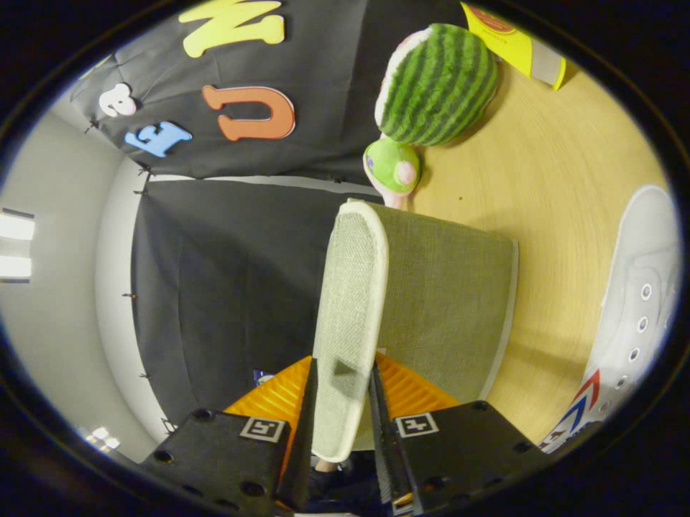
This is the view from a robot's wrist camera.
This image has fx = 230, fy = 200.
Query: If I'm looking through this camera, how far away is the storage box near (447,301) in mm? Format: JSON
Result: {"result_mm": 154}
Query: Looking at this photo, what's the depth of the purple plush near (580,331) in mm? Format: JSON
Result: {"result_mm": null}
